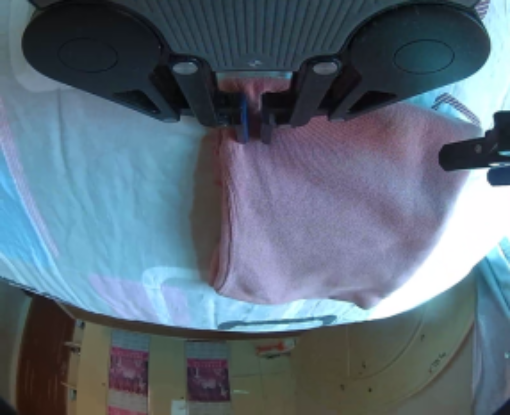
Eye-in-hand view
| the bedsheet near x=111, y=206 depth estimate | 19.5 centimetres |
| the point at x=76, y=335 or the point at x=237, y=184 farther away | The point at x=76, y=335 |
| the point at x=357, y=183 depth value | 16.7 centimetres |
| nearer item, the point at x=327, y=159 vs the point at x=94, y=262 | The point at x=327, y=159 |
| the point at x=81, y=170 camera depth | 16.5 centimetres |
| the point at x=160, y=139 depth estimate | 15.9 centimetres |
